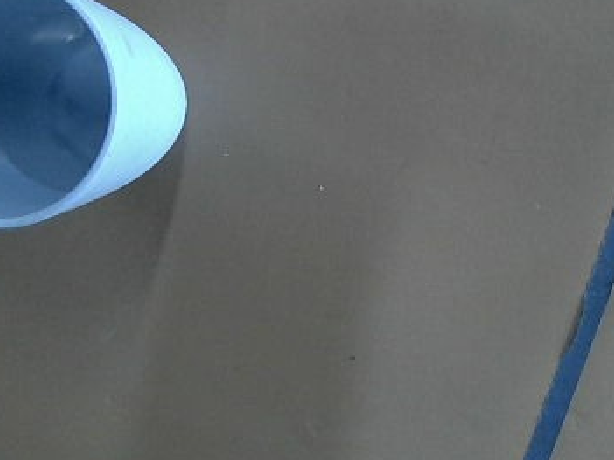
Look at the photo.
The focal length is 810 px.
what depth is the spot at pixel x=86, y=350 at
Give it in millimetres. 369 millimetres
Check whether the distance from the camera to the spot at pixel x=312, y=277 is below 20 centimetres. no
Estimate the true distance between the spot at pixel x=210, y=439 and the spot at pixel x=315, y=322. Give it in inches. 2.8 inches
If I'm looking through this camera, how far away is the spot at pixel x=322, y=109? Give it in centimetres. 33.7 centimetres
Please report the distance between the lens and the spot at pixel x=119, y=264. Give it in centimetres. 36.1 centimetres
